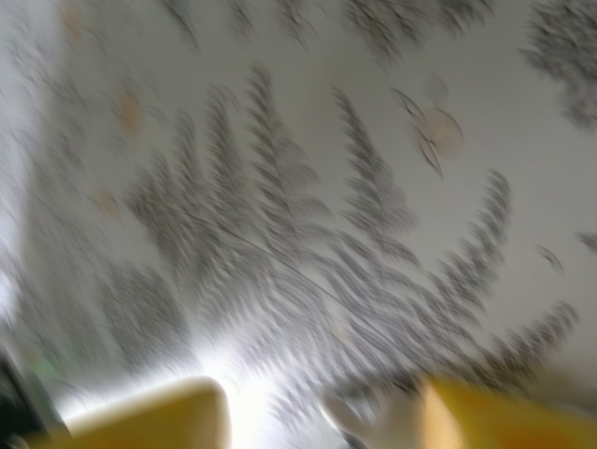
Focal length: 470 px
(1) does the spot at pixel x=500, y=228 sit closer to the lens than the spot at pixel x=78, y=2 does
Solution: yes
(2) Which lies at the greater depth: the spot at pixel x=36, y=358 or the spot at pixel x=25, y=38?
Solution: the spot at pixel x=36, y=358
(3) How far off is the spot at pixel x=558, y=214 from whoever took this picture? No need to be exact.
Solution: 85 mm
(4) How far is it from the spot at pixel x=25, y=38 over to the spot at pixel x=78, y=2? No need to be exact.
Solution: 59 mm
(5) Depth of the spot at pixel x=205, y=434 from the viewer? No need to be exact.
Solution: 81 mm
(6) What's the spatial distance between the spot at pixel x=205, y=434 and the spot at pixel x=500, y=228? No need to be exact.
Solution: 68 mm
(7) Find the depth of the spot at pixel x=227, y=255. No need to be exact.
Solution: 151 mm
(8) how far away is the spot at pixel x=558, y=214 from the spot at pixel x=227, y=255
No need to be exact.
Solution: 98 mm
